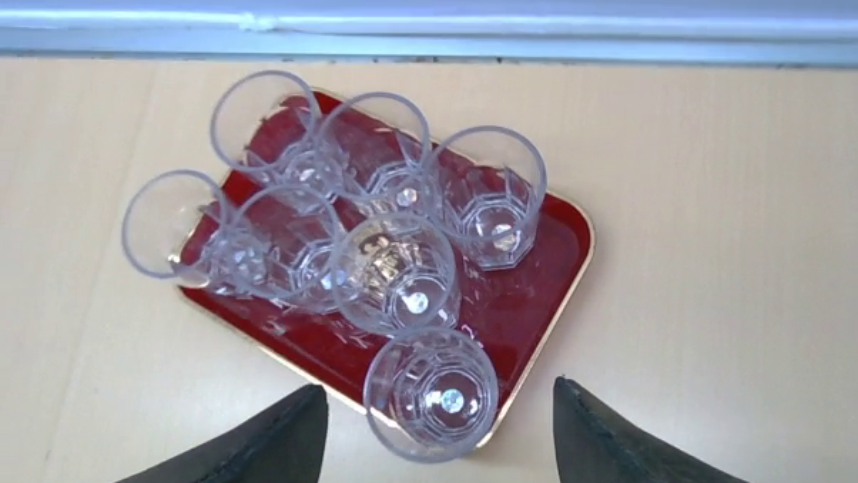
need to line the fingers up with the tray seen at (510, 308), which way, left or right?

Right.

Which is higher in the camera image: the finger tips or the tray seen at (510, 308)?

The tray seen at (510, 308).

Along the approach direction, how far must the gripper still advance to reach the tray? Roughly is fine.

14cm.

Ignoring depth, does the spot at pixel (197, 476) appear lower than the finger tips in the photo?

Yes.

